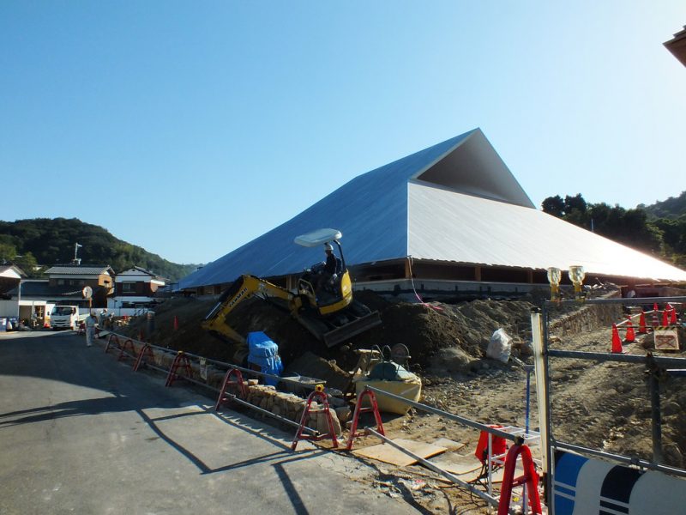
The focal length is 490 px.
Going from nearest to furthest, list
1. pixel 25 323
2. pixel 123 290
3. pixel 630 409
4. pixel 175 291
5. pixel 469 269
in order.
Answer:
1. pixel 630 409
2. pixel 469 269
3. pixel 175 291
4. pixel 25 323
5. pixel 123 290

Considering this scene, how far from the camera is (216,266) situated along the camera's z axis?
104 feet

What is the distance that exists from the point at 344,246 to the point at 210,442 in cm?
1283

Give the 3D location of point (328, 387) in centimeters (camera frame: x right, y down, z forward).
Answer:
(-31, 281, 1061)

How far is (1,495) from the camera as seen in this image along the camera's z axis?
16.7 feet

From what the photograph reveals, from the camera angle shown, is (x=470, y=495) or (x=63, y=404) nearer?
(x=470, y=495)

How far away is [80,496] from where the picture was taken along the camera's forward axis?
5.06 metres

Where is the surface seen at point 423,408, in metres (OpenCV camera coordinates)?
(0.92, 1.72, 5.61)

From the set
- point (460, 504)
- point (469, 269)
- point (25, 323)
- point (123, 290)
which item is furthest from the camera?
point (123, 290)

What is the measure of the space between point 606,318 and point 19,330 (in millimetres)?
43248

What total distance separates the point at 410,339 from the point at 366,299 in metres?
3.41

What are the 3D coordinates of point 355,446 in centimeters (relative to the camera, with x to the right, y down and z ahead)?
(18, 275, 713)

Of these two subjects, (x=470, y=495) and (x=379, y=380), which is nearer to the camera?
(x=470, y=495)

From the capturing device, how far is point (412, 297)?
1636 centimetres

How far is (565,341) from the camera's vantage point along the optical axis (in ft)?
43.9

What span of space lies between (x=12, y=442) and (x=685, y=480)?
321 inches

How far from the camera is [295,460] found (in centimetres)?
620

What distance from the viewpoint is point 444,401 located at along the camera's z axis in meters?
9.84

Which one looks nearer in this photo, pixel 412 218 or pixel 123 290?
pixel 412 218

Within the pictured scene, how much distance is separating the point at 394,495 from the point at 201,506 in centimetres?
194

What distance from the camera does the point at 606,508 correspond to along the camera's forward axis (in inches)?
134

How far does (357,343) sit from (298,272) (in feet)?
25.6

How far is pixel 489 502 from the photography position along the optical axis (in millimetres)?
4562
